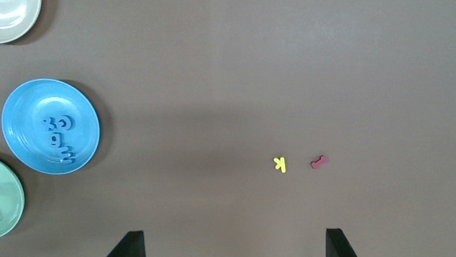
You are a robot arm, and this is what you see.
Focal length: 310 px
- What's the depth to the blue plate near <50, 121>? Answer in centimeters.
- 63.0cm
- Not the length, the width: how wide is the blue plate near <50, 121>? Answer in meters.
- 0.198m
